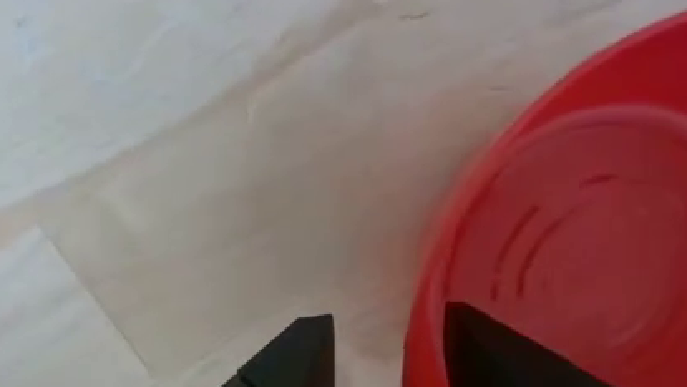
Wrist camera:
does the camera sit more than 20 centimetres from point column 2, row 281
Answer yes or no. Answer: no
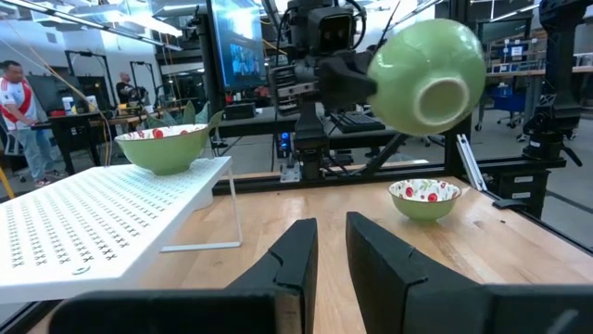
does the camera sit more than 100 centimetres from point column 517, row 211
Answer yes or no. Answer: no
